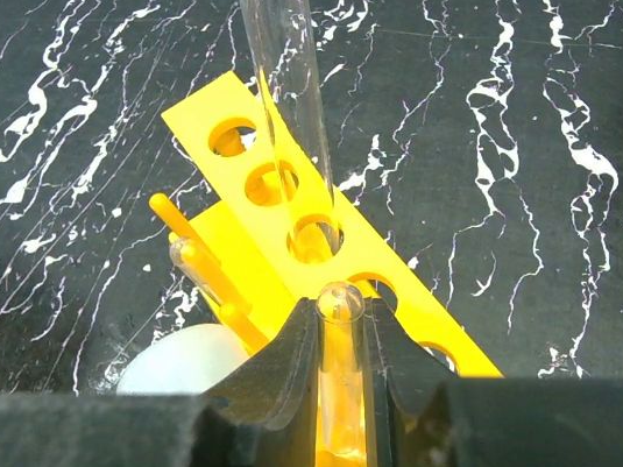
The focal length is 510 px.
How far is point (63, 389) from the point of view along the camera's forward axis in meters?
0.28

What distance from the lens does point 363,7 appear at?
0.38 m

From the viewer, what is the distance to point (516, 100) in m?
0.31

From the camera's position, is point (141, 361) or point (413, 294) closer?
point (413, 294)

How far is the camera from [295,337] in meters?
0.11

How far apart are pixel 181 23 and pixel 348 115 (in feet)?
0.56

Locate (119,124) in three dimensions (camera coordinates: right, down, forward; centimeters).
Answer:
(-13.4, -7.7, 36.6)

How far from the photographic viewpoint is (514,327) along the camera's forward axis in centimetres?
24.6

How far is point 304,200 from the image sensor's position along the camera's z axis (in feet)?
0.56

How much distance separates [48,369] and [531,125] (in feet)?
1.03

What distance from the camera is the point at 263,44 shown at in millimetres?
136

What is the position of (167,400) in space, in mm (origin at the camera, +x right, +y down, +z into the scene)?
(-10, 11, 35)

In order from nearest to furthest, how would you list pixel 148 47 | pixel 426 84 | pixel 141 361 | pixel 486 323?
pixel 141 361, pixel 486 323, pixel 426 84, pixel 148 47

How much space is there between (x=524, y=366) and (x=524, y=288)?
41 millimetres

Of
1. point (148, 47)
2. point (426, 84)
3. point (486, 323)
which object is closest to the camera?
point (486, 323)

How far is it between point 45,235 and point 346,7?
263mm

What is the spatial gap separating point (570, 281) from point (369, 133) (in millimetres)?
148

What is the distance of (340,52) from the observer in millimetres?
358

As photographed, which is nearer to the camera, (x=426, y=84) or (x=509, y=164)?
(x=509, y=164)

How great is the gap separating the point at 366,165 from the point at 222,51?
6.05 inches

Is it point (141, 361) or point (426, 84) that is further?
point (426, 84)

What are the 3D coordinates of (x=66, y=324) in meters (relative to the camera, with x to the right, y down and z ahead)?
(-0.139, 0.052, 0.298)

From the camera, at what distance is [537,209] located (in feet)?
0.90
